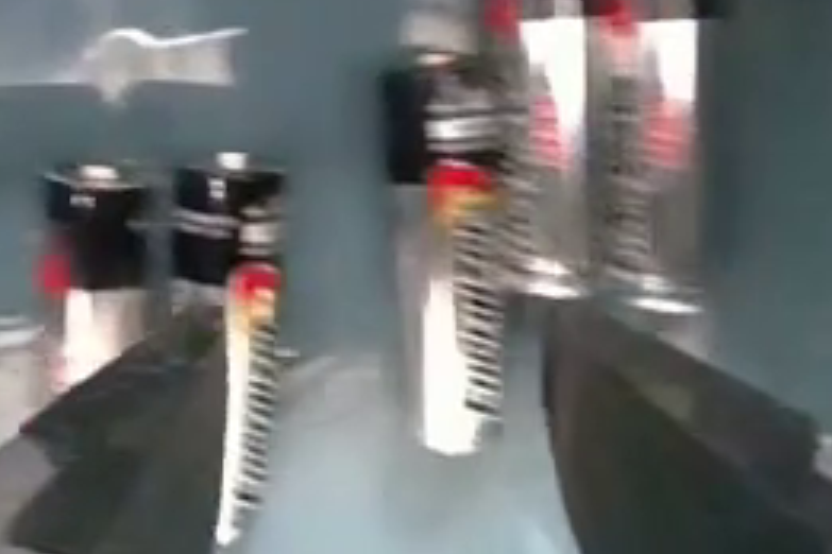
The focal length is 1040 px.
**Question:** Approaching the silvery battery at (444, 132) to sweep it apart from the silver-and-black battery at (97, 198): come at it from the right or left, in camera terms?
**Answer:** left

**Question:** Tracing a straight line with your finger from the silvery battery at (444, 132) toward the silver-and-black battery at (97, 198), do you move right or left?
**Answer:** left

